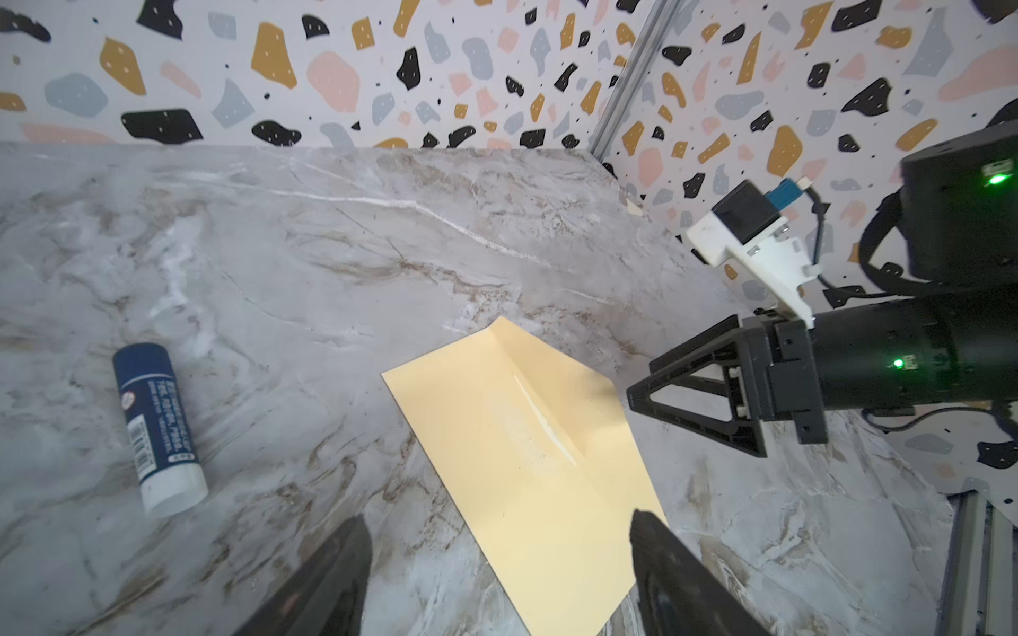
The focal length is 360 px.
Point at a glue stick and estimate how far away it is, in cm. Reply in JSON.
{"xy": [171, 478], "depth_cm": 18.5}
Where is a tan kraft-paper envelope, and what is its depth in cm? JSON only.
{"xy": [514, 416], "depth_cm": 29.8}
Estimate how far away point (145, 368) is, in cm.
21.1
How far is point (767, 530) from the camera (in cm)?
31.4
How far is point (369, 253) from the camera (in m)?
0.354
